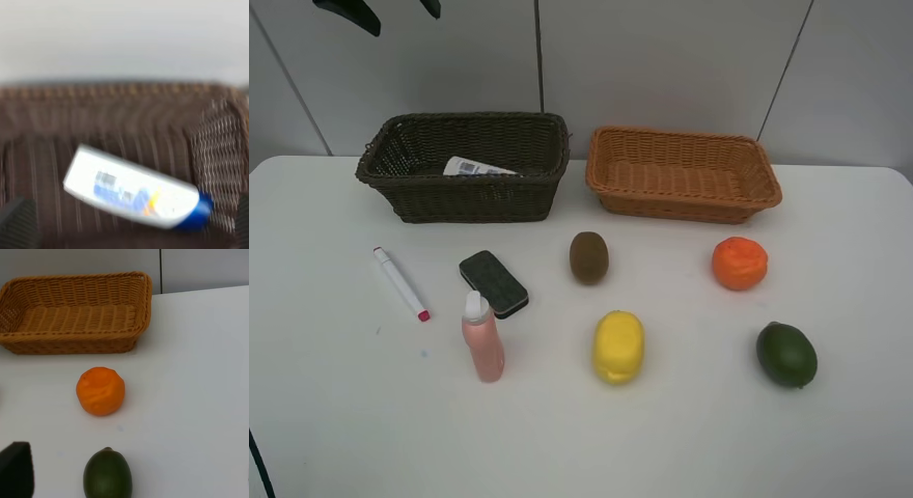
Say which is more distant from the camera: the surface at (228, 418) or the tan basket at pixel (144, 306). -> tan basket at pixel (144, 306)
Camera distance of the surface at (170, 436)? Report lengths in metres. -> 0.429
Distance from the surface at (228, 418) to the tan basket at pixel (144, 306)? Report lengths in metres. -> 0.230
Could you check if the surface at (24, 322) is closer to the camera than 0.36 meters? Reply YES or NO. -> NO
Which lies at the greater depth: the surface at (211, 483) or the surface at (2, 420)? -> surface at (2, 420)
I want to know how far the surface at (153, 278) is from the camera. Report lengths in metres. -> 0.686
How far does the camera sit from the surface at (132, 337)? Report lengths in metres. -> 0.502
